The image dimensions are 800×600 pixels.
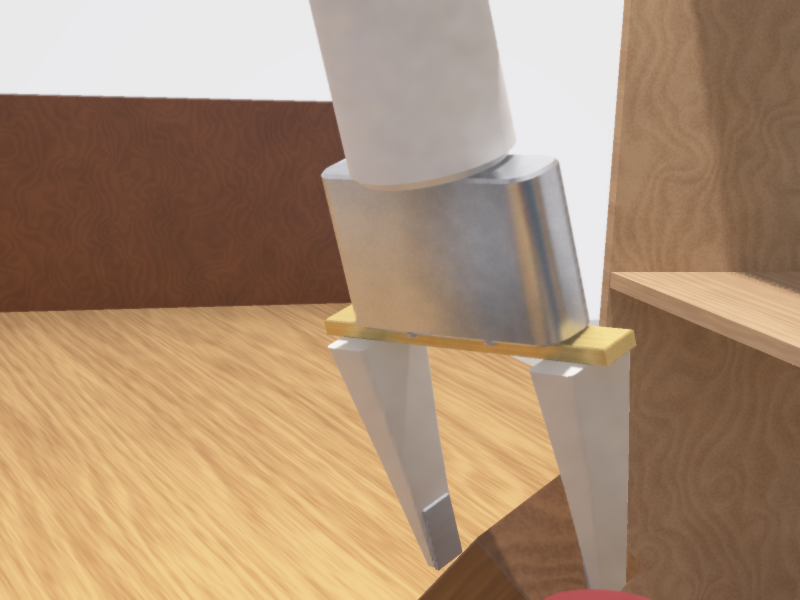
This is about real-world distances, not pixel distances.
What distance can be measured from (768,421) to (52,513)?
54.0 cm

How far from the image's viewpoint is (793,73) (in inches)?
31.92

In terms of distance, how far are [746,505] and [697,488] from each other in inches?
1.13

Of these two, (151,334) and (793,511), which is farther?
(151,334)

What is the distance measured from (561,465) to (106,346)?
3.861 feet

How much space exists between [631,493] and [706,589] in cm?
6.6

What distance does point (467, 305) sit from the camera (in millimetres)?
574

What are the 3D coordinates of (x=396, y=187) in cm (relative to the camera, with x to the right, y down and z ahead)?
(-0.1, -3.5, 55.6)

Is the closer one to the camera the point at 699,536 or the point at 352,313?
the point at 352,313

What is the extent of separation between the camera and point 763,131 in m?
0.811

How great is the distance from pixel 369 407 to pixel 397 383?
1.3 cm

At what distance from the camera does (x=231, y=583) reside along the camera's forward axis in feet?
3.525

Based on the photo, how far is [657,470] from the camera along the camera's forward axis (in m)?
0.827

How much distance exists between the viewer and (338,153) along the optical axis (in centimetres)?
195.4

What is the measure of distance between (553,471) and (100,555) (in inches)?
15.46

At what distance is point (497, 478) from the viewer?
1331 mm

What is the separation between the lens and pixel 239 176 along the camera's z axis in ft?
6.274

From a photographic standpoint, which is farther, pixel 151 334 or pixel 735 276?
pixel 151 334

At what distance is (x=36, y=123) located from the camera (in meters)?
1.812

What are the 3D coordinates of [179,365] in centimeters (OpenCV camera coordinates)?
(-20.3, 6.0, 164.1)

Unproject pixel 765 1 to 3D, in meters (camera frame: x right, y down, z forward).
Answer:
(0.164, -0.134, 0.799)

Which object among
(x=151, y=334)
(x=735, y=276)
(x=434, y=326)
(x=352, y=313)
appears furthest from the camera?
(x=151, y=334)

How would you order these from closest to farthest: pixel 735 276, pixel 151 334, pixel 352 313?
pixel 352 313, pixel 735 276, pixel 151 334
